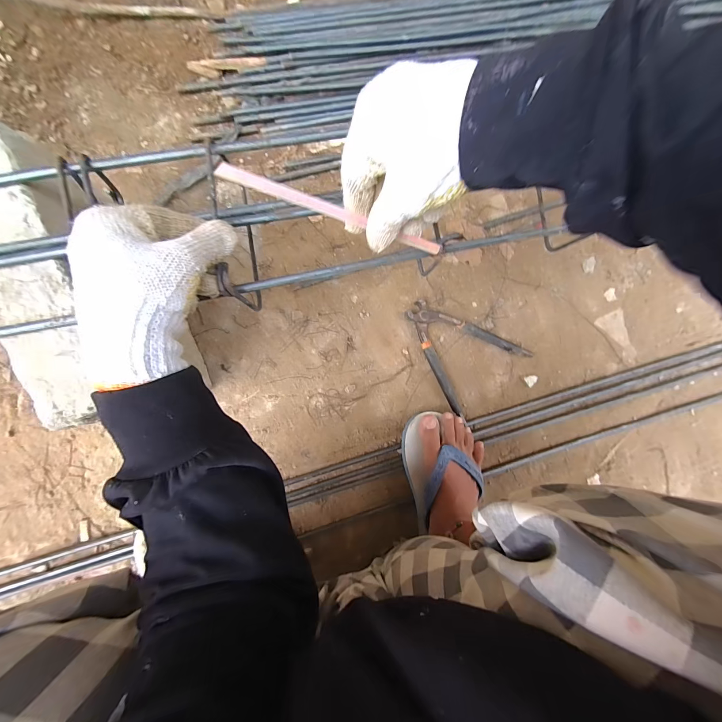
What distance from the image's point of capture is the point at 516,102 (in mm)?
133

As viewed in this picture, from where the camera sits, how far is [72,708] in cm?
15.5

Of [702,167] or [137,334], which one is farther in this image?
[137,334]

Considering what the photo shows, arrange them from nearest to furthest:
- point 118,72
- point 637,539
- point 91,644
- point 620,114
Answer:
point 620,114 → point 637,539 → point 91,644 → point 118,72

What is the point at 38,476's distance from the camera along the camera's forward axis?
444 millimetres

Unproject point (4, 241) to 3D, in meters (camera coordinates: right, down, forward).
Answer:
(-0.294, -0.099, 0.254)

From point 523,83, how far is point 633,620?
22.6 centimetres

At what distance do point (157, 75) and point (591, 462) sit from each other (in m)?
0.907

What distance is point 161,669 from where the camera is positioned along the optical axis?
0.530ft

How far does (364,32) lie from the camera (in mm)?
490

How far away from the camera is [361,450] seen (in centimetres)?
47.8

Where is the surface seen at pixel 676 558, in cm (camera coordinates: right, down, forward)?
(14.1, 8.8, 13.8)

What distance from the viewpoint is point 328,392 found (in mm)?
473

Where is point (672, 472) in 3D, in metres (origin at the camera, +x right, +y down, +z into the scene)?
(0.526, 0.188, 0.520)

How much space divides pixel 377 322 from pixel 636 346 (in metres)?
0.453

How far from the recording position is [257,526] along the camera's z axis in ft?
0.714

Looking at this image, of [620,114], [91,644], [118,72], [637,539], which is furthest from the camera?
[118,72]

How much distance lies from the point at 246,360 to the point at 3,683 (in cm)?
34.9

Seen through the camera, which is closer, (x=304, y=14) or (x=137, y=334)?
(x=137, y=334)

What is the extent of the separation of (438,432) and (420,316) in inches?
6.93

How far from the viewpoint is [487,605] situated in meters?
0.203

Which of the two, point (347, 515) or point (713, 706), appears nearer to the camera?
point (713, 706)

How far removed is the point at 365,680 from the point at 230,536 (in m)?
0.110
